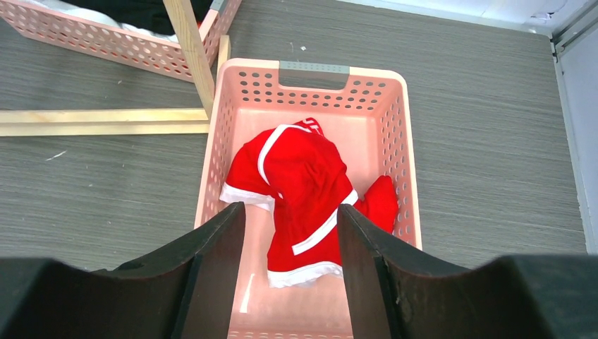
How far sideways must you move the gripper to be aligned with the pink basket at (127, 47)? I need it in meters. 0.204 left
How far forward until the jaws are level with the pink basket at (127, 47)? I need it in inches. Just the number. 11.0
